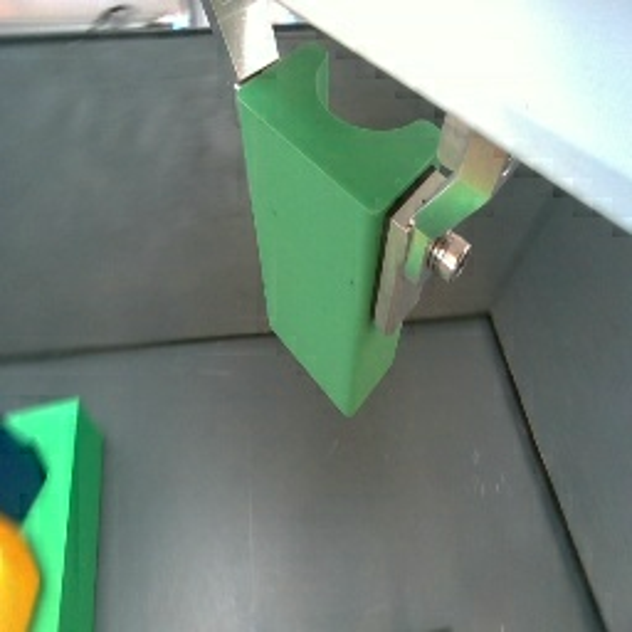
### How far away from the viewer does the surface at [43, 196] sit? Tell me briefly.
The range from the camera to the surface at [43, 196] is 34.4 cm.

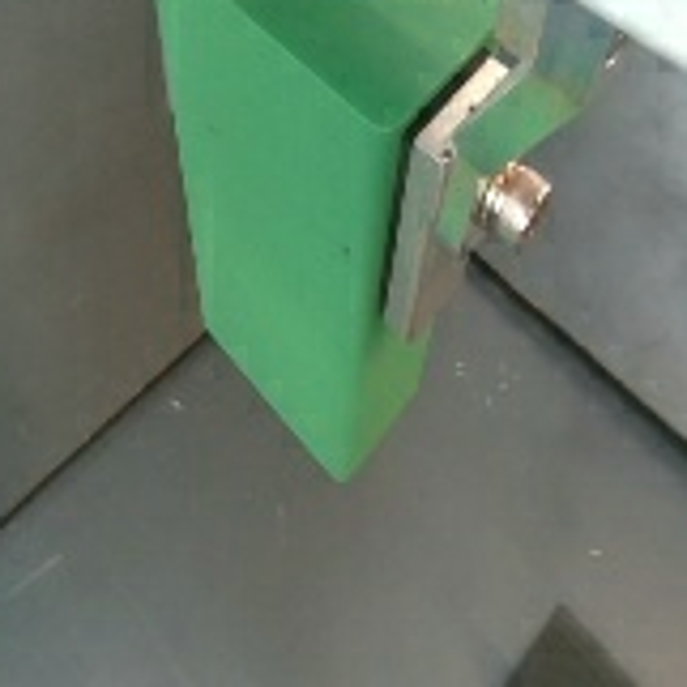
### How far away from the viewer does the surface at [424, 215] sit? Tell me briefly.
The range from the camera to the surface at [424, 215] is 11.0 cm.

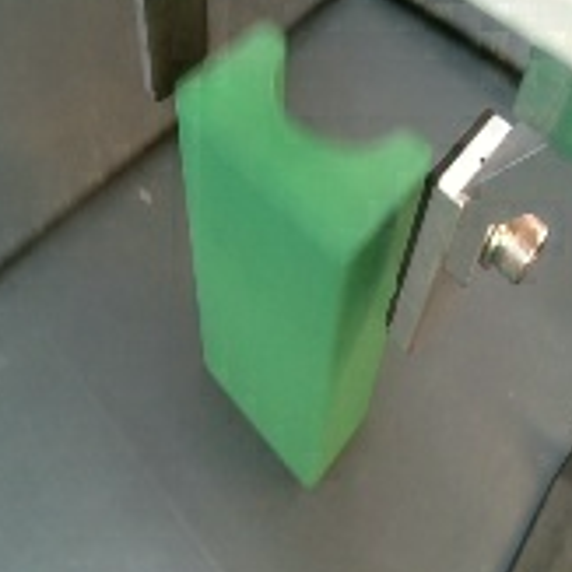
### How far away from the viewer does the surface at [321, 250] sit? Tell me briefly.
The range from the camera to the surface at [321, 250] is 12.5 cm.

